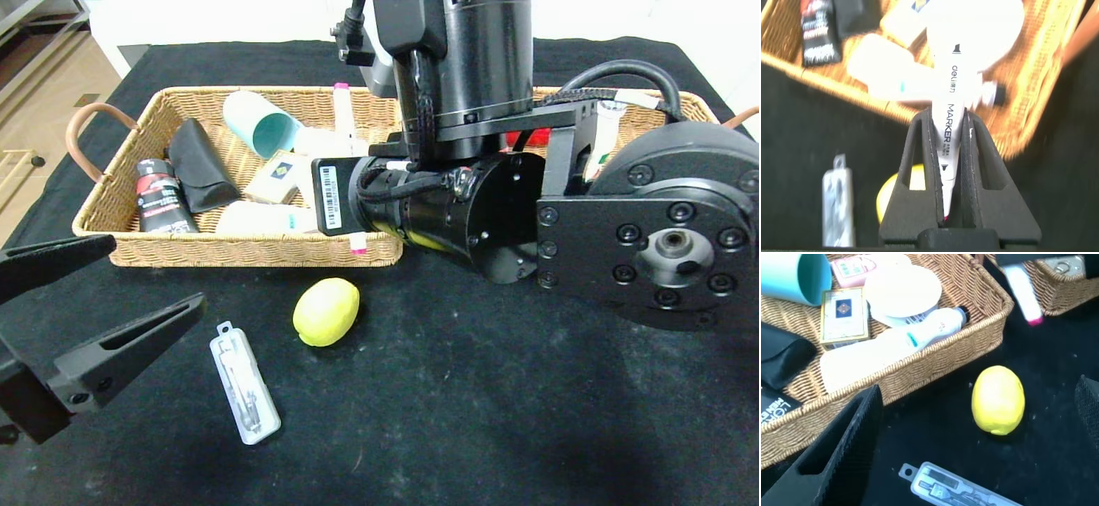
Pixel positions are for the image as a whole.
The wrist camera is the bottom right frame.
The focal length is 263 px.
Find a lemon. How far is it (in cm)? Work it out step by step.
Location: (999, 399)
Endpoints: (997, 365), (997, 435)
Size in pixels = 435 − 365 = 70 px
Actual size ≈ 7.8 cm
Distance = focal length × actual size / size in pixels = 263 × 7.8 / 70 = 29.3 cm
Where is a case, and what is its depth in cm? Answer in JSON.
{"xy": [966, 500], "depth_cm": 27.0}
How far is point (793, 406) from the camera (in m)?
0.307
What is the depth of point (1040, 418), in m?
0.329
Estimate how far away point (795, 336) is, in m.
0.316
